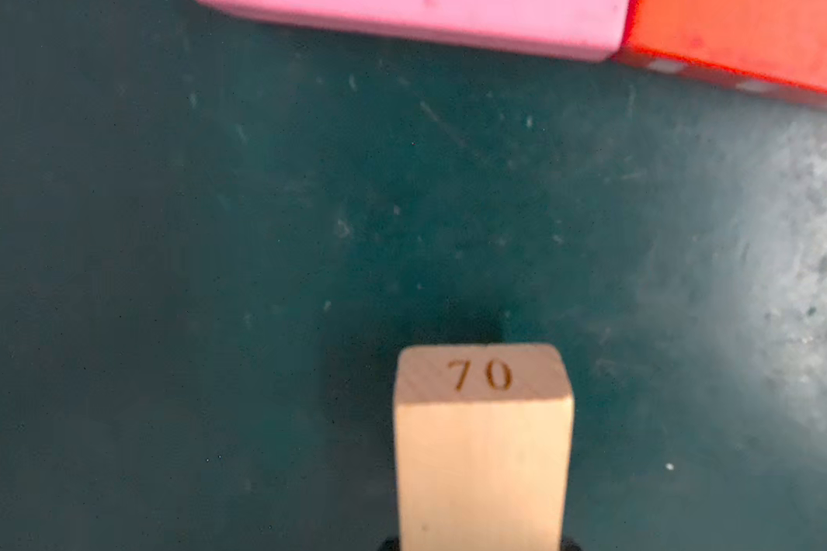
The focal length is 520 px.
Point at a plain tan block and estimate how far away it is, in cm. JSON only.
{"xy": [484, 400], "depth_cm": 6.7}
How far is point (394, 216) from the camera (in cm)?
8.7
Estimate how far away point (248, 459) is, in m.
0.100
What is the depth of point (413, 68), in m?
0.081
